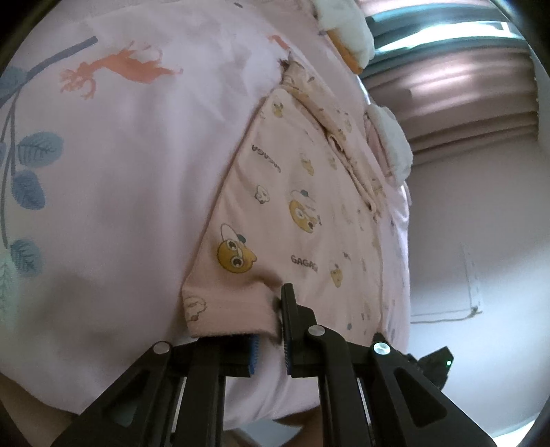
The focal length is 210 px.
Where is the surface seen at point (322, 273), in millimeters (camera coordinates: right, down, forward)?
(43, 36, 184)

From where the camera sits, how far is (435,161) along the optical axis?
1.316 metres

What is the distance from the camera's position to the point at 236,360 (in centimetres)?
6.4

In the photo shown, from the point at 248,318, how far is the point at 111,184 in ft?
0.267

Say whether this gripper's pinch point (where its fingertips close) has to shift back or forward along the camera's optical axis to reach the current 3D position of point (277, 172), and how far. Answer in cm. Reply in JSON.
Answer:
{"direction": "forward", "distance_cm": 3.9}

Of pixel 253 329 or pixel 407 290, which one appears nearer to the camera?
pixel 253 329

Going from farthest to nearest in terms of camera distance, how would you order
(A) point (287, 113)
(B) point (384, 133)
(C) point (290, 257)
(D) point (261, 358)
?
(B) point (384, 133)
(A) point (287, 113)
(C) point (290, 257)
(D) point (261, 358)

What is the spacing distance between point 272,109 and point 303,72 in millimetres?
154

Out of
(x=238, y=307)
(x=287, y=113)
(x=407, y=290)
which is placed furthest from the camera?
(x=407, y=290)

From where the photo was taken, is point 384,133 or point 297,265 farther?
point 384,133

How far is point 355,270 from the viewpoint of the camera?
0.847 ft

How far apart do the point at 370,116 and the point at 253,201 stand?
65.3 centimetres

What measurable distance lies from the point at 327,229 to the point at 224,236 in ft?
0.434

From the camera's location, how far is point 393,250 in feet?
1.941

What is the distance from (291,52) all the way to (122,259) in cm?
45.5

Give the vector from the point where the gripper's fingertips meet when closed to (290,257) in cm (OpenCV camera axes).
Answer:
(1.2, -1.8, 2.1)

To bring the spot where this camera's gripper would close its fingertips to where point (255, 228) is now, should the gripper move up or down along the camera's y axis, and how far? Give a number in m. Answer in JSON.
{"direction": "up", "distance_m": 0.038}

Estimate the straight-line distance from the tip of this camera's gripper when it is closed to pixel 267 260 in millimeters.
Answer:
19

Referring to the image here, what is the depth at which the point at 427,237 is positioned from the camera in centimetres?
118.6

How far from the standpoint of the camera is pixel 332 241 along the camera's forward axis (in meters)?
0.219

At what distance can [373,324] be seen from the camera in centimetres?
27.8

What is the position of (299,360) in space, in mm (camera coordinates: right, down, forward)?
(9, 44, 65)

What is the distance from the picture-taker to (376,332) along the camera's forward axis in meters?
0.284

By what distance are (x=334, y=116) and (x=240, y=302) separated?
1.075 feet

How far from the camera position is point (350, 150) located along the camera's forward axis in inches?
13.18

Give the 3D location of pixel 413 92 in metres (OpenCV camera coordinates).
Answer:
(0.946, -0.964, 0.966)
